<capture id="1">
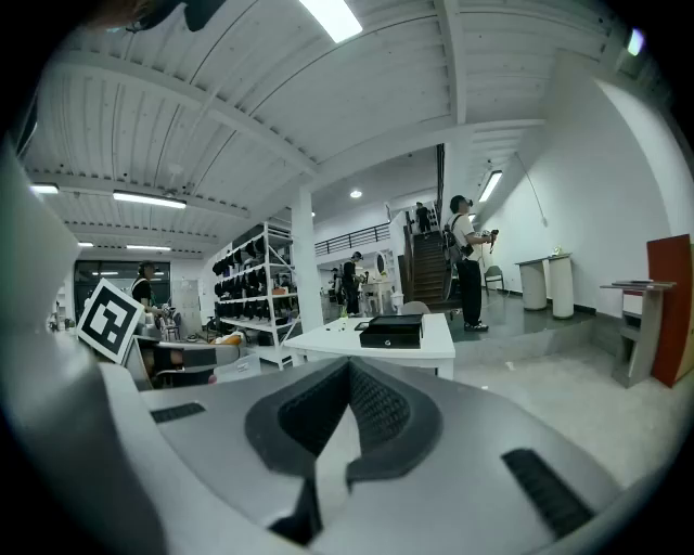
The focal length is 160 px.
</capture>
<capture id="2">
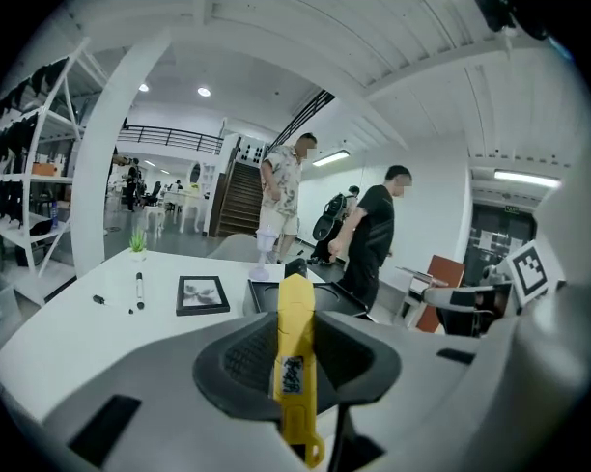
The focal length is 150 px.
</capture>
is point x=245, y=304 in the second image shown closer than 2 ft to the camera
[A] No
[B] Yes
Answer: B
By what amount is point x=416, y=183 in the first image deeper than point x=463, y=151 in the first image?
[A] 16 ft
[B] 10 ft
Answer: A
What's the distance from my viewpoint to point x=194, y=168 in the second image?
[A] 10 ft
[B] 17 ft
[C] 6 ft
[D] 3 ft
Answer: A
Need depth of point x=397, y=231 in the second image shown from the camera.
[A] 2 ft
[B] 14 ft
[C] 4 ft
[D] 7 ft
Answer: D
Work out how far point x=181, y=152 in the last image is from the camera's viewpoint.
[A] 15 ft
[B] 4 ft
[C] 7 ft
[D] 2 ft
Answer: A
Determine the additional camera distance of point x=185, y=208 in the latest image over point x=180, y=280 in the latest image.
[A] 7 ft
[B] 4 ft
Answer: A
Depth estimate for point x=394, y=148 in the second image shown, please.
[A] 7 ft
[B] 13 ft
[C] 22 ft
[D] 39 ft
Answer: A
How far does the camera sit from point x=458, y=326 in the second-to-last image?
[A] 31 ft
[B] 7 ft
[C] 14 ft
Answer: B
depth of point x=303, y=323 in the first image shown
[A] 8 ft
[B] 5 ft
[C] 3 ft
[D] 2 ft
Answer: A
